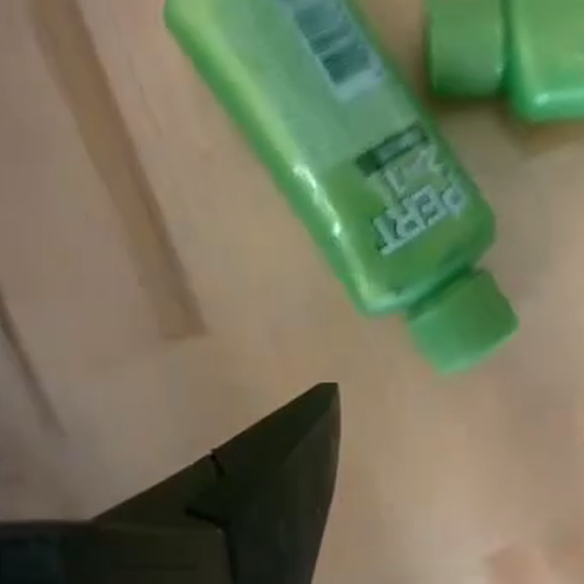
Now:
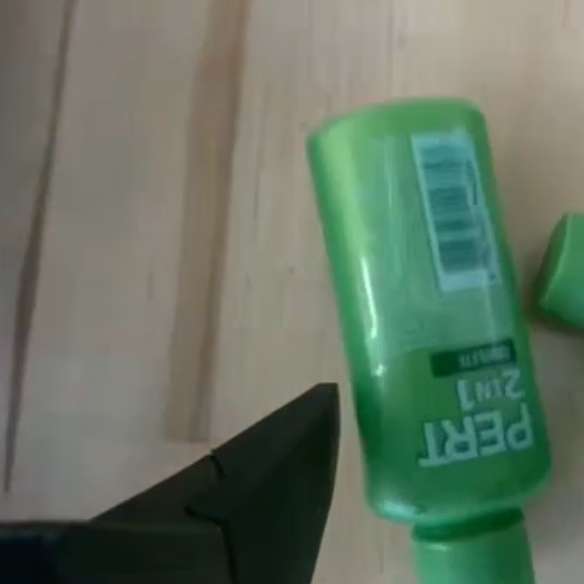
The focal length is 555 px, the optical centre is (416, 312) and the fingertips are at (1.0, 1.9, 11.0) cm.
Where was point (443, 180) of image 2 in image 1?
[299, 0]
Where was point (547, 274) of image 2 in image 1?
[429, 58]
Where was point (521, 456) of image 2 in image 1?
[463, 215]
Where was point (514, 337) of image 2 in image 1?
[419, 118]
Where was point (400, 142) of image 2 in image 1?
out of view
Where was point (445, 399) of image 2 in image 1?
[381, 192]
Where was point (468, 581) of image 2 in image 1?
[458, 333]
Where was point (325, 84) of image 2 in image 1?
out of view
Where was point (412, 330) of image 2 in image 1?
[328, 145]
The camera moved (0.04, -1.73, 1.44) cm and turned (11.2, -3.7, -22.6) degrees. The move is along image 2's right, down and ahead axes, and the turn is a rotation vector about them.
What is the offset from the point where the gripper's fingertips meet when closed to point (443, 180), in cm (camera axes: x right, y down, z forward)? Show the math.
Match in image 1: (299, 0)
Lens distortion: small
With the camera's turn undone = (299, 0) rotated by (-11.2, 3.7, 22.6) degrees = (440, 117)
Shift in y = 117 - 180 = -63 px
Pixels from centre = 117 - 312 = -195 px
Depth = (focal length * move down - pixels from centre * move ahead) / shift = (555 * (-1.73) - (-195) * 1.44) / (-63) = (-960.15 - (-280.8)) / (-63) = -679.35 / (-63) = 10.8 cm
Right of the camera = (x - centre x) * depth / focal length = (443 - 416) * 10.8 / 555 = 0.5 cm
Down from the camera = (y - centre y) * depth / focal length = (180 - 312) * 10.8 / 555 = -2.6 cm
From the fingertips = (right, down, depth) - fingertips = (0.5, -2.6, 10.8) - (1.0, 1.9, 11.0) = (-0.5, -4.5, -0.2) cm
Between the fingers? no
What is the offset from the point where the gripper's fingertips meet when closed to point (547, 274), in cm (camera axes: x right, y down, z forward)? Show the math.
Match in image 1: (429, 58)
Lens distortion: small
With the camera's turn undone = (429, 58) rotated by (-11.2, 3.7, 22.6) degrees = (533, 205)
Shift in y = 205 - 274 = -69 px
Pixels from centre = 205 - 312 = -107 px
Depth = (focal length * move down - pixels from centre * move ahead) / shift = (555 * (-1.73) - (-107) * 1.44) / (-69) = (-960.15 - (-154.08)) / (-69) = -806.07 / (-69) = 11.7 cm
Right of the camera = (x - centre x) * depth / focal length = (547 - 416) * 11.7 / 555 = 2.8 cm
Down from the camera = (y - centre y) * depth / focal length = (274 - 312) * 11.7 / 555 = -0.8 cm
From the fingertips = (right, down, depth) - fingertips = (2.8, -0.8, 11.7) - (1.0, 1.9, 11.0) = (1.8, -2.7, 0.7) cm
Between the fingers? no
